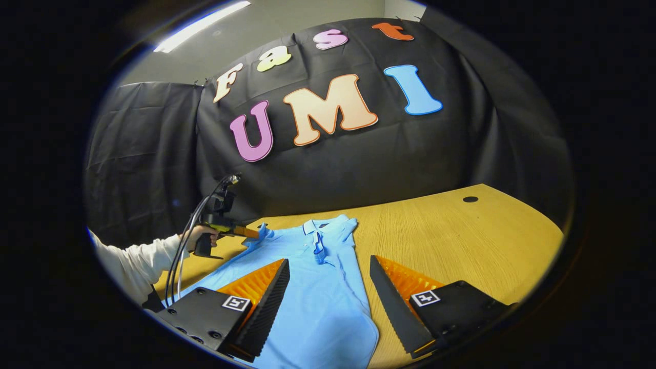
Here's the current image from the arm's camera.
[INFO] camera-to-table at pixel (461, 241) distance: 234mm
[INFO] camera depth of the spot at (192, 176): 780mm
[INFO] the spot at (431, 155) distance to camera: 535mm
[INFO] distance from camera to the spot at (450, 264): 191mm
